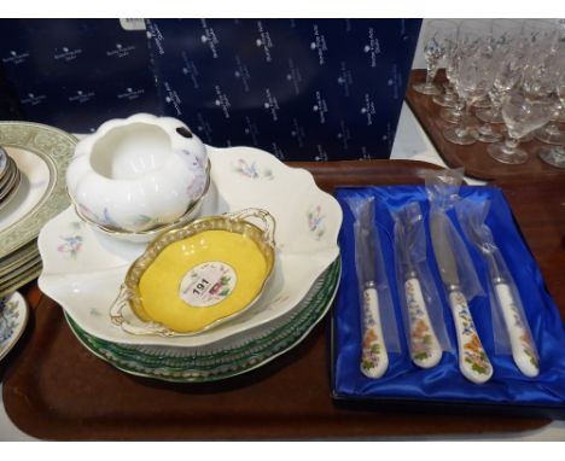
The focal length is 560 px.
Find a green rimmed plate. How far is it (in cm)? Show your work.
Location: (227, 349)
Endpoints: (94, 354), (328, 308)
Apparent span = sqrt((328 - 94)^2 + (354 - 308)^2) = 238 px
Physical span ≈ 19.1 cm
Distance = focal length * physical span / apparent span = 560 * 19.1 / 238 = 44.9 cm
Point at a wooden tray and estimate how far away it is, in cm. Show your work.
Location: (264, 392)
Endpoints: (13, 421), (564, 286)
Apparent span = sqrt((564 - 13)^2 + (421 - 286)^2) = 567 px
Physical span ≈ 47.9 cm
Distance = focal length * physical span / apparent span = 560 * 47.9 / 567 = 47.3 cm
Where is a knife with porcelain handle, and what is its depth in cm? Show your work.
Location: (459, 305)
Endpoints: (432, 211), (479, 383)
Apparent span = sqrt((479 - 432)^2 + (383 - 211)^2) = 178 px
Physical span ≈ 15.7 cm
Distance = focal length * physical span / apparent span = 560 * 15.7 / 178 = 49.4 cm
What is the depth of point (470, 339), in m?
0.482
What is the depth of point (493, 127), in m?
0.754
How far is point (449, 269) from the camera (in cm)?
54.0
